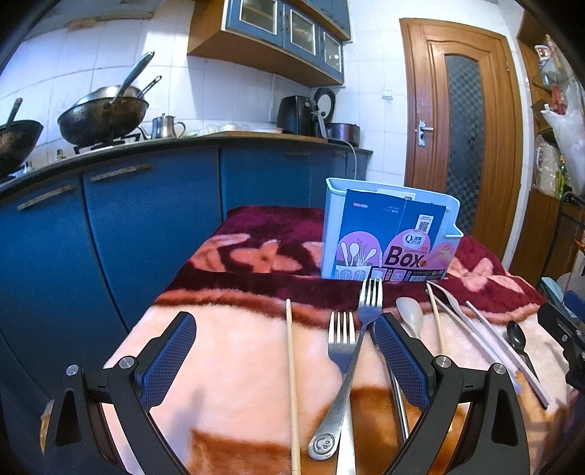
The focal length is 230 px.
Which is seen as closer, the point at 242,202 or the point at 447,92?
the point at 242,202

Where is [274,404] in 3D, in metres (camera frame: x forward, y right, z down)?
(0.124, -0.008, 0.103)

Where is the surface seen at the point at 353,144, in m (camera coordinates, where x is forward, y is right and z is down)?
(1.345, 0.439, -0.707)

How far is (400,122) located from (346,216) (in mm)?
1490

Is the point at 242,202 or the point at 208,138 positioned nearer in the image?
the point at 208,138

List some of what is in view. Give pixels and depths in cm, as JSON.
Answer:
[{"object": "pale spoon", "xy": [410, 315], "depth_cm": 19.2}, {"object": "wooden chopstick", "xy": [291, 369], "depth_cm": 15.1}, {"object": "pale blue utensil box", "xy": [388, 238], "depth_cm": 23.2}]

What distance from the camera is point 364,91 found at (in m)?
1.284

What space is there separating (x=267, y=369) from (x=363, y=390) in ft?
0.238

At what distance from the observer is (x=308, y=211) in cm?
54.4

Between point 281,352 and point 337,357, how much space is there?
4.4 cm

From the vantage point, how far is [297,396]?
0.427 ft

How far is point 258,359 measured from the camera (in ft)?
0.524

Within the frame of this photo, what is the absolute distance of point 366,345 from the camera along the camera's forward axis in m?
0.170

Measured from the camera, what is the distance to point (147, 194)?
448mm

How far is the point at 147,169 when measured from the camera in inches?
16.82

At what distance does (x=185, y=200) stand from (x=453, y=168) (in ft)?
4.971

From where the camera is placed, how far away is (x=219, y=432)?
101mm

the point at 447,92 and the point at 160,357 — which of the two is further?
the point at 447,92
